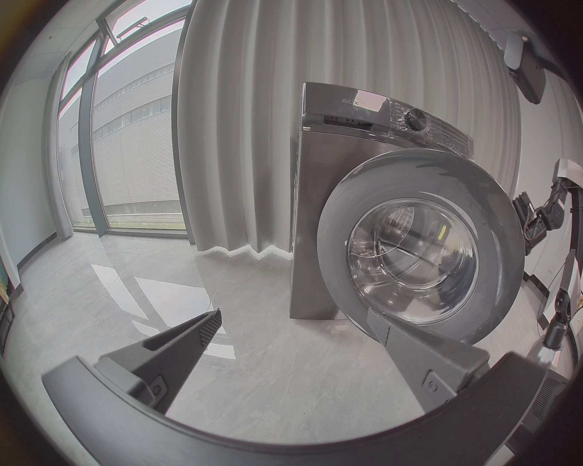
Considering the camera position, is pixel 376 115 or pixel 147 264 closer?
pixel 376 115

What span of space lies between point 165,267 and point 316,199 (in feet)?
3.667

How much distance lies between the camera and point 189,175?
0.843m

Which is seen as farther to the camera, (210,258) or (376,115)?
(210,258)

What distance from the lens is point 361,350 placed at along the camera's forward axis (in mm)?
528

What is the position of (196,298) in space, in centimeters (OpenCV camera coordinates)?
(-50.5, 34.9, 73.1)

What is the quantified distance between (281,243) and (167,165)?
1.058m

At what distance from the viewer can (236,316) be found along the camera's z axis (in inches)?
26.25

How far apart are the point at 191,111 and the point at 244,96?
1.062ft

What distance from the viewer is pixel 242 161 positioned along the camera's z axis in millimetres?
863

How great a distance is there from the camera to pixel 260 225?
1018 millimetres

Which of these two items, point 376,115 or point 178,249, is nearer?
point 376,115

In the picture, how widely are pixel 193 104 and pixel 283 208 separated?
84.8 cm

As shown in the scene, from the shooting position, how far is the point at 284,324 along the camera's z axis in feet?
2.127

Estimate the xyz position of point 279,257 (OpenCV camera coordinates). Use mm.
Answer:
(-88, 174, 1116)

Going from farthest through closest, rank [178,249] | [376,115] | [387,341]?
[178,249]
[376,115]
[387,341]

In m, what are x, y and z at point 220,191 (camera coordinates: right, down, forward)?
(-0.430, -0.252, 0.895)

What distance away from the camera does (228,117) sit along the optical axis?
2.400ft

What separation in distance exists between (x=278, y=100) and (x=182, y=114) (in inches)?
21.91

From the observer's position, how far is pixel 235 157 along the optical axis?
2.802 feet

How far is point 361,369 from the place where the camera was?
1.491ft

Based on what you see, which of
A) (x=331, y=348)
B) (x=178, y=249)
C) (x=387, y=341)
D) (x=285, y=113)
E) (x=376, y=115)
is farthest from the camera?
(x=178, y=249)

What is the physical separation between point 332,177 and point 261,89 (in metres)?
0.735
